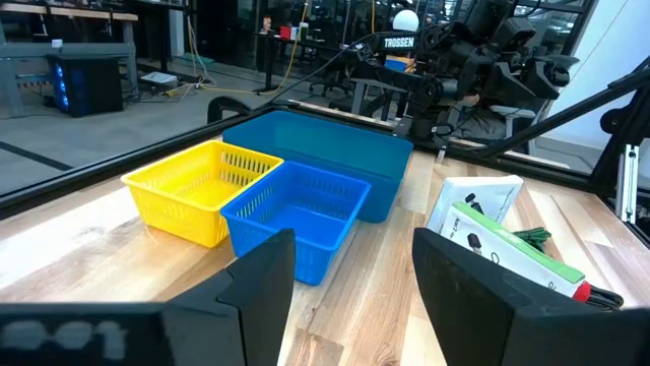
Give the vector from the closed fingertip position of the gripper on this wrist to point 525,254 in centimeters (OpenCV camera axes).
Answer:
(14.6, 3.5, 14.8)

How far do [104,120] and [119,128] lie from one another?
25.4cm

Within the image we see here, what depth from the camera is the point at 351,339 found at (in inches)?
10.34

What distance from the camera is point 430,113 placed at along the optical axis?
27.48 inches

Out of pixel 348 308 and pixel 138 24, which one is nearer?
pixel 348 308

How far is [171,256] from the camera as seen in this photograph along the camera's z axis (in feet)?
1.036

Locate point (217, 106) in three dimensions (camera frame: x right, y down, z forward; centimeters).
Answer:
(-24.1, -17.6, 72.4)

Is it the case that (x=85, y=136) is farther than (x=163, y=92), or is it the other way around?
(x=163, y=92)

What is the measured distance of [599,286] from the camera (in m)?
0.378

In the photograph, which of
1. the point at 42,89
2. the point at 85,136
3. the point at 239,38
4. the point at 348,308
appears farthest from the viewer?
the point at 239,38

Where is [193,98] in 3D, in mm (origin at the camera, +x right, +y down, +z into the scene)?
(-1565, -1029, 3835)

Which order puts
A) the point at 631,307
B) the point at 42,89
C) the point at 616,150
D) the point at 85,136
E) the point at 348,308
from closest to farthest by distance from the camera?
1. the point at 348,308
2. the point at 631,307
3. the point at 616,150
4. the point at 85,136
5. the point at 42,89

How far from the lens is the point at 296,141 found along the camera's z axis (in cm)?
61.0

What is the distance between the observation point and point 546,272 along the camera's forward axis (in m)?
0.245

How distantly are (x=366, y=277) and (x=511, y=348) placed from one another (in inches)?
11.05

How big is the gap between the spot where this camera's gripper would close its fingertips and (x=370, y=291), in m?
0.224

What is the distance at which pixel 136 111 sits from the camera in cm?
312.2

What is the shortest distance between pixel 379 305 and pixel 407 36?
22.89 inches

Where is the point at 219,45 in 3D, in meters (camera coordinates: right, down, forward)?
(-1.433, -1.878, 4.370)

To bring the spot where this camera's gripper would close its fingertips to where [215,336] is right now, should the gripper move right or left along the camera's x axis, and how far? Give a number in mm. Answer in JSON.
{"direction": "left", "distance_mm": 26}

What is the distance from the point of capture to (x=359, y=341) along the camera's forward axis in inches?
10.30

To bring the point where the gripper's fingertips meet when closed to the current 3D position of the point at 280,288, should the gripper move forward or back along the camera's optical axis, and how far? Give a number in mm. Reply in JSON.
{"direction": "back", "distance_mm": 26}

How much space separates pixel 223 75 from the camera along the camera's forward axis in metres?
4.515

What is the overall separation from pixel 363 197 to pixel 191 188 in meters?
0.213

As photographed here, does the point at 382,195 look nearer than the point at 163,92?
Yes

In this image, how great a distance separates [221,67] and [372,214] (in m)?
4.755

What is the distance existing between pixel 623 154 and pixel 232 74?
4591mm
